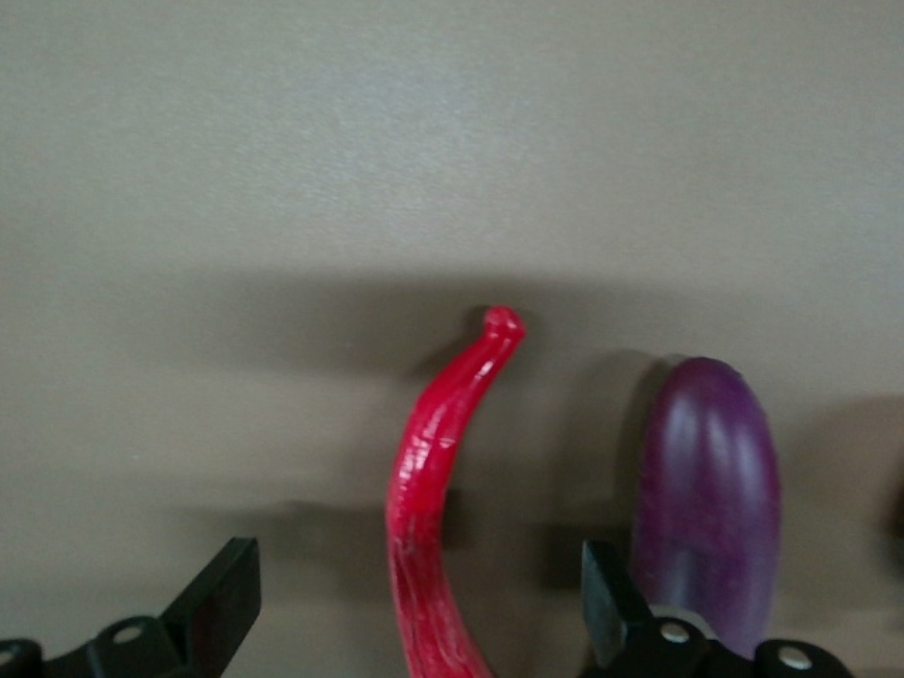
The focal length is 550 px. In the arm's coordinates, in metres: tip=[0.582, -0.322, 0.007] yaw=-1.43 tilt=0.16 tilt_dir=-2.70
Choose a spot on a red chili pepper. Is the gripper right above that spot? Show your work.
Red chili pepper: at (439, 466)
Spot straight below the gripper: (422, 552)
Error right in the picture: about 0.006 m
Error up in the picture: about 0.026 m
Picture right, in the arm's axes = (cos(yaw), sin(yaw)) = (cos(-1.43), sin(-1.43)) = (0.140, -0.990)
Picture up, in the arm's axes = (-sin(yaw), cos(yaw)) = (0.990, 0.140)
Move = error right * picture right + error up * picture up = 0.006 * (0.140, -0.990) + 0.026 * (0.990, 0.140) = (0.027, -0.002) m
New position = tip + move = (0.582, -0.322) + (0.027, -0.002) = (0.609, -0.324) m
Length of the move = sqrt(0.027^2 + (-0.002)^2) = 0.027 m
Lined up (within 0.02 m)? 0.027 >= 0.02, so no
